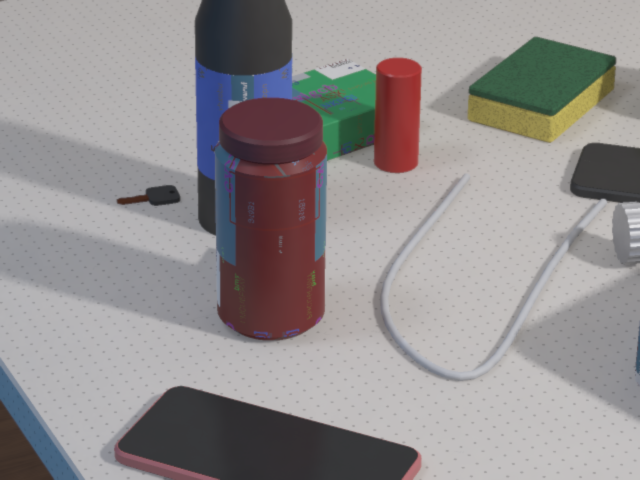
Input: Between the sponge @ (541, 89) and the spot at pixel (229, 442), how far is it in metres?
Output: 0.45 m.
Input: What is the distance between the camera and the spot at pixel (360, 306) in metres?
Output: 1.33 m.
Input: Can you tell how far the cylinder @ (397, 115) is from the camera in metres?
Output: 1.46 m.
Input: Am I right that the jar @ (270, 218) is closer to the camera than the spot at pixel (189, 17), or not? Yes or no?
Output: Yes.
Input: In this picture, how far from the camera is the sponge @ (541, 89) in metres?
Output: 1.53 m.
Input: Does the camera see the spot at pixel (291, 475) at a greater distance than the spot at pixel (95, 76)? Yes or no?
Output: No.
